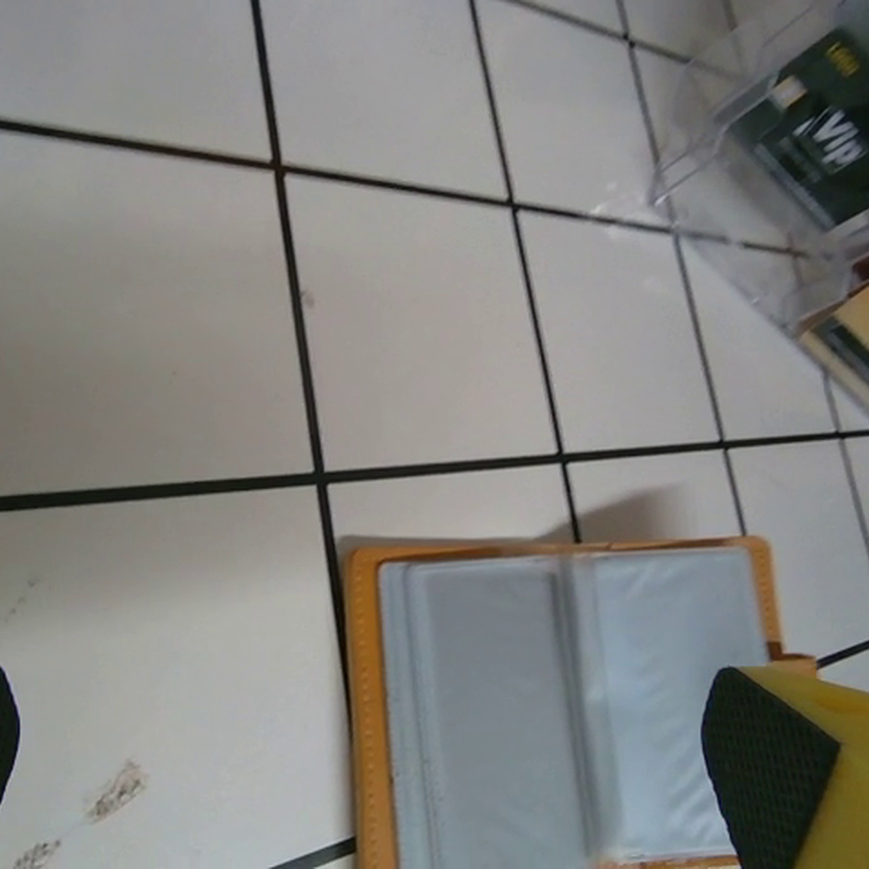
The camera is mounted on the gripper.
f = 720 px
[request] How far is it from the fingertips to the card holder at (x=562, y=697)?
[reply] About 15.3 centimetres.
